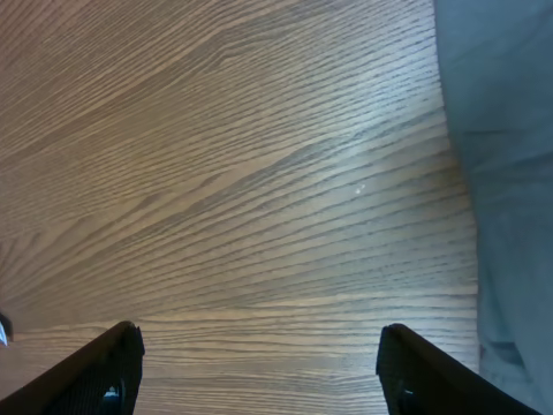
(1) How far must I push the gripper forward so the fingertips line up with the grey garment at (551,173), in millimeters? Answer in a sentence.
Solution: The approach depth from the fingertips to the grey garment at (551,173) is about 123 millimeters.
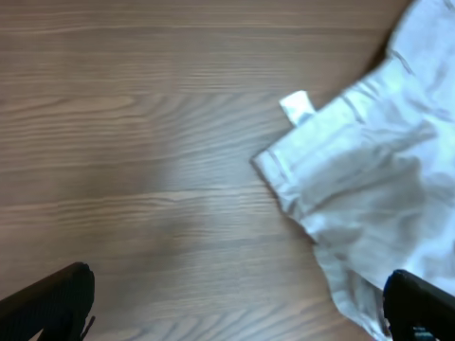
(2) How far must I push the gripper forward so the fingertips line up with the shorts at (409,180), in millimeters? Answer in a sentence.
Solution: The approach depth from the fingertips to the shorts at (409,180) is about 324 millimeters.
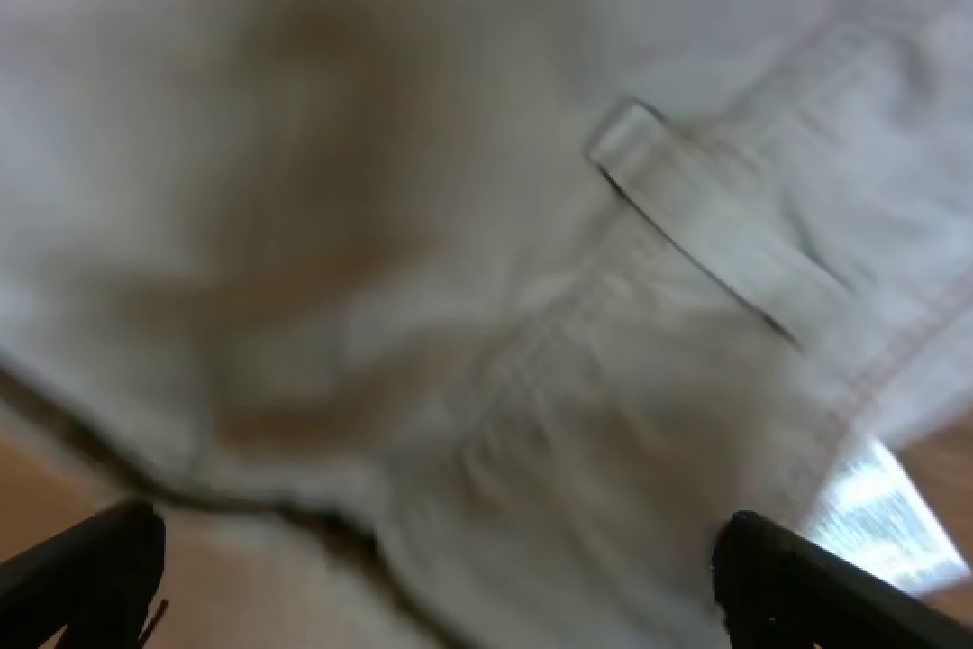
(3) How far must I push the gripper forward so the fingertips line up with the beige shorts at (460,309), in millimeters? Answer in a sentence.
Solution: The approach depth from the fingertips to the beige shorts at (460,309) is about 66 millimeters.
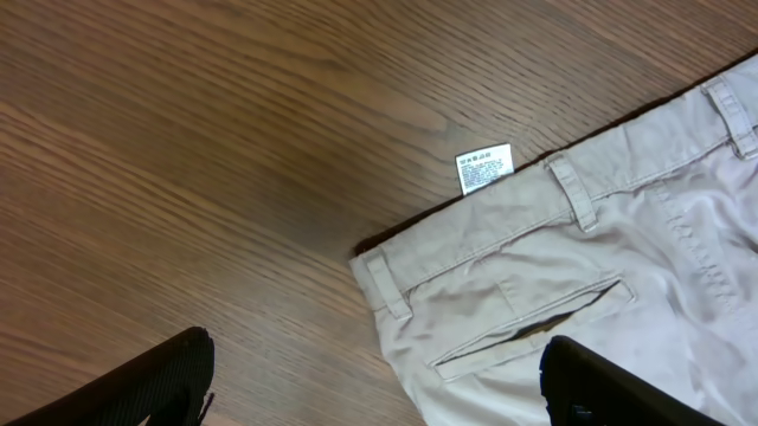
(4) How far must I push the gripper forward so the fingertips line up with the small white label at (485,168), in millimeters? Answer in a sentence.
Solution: The approach depth from the fingertips to the small white label at (485,168) is about 175 millimeters.
